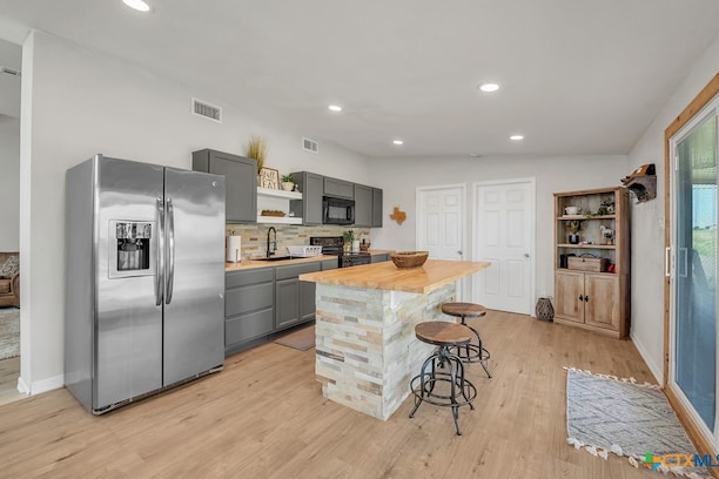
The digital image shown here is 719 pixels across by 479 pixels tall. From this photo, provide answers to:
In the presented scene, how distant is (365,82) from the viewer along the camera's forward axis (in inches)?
112

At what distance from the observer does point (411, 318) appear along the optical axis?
268 cm

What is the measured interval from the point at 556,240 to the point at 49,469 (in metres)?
5.41

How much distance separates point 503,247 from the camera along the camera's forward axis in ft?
17.4

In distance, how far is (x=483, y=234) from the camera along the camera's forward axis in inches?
215

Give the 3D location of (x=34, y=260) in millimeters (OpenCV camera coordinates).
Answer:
(-2482, 156, 2586)

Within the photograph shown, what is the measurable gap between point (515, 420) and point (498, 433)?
22 cm

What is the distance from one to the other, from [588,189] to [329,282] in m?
4.09

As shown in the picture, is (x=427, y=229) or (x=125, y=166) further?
(x=427, y=229)

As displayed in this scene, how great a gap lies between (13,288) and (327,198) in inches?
192

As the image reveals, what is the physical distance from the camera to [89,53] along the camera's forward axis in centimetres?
281

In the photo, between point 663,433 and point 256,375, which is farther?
point 256,375

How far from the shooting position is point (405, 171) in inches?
245

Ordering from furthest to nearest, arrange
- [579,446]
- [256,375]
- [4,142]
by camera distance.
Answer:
1. [4,142]
2. [256,375]
3. [579,446]

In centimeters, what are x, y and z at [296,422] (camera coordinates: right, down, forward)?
(-42, 123, 225)

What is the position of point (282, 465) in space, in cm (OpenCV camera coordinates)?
(-42, 124, 184)

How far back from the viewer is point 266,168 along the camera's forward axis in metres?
4.27

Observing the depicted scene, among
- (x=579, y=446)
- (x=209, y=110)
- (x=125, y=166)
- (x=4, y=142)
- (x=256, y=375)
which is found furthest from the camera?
(x=4, y=142)

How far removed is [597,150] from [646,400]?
3186 mm

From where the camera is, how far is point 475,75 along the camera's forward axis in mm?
2527

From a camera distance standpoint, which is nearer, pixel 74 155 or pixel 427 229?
pixel 74 155

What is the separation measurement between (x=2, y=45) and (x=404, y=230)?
17.6 ft

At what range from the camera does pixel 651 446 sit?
198cm
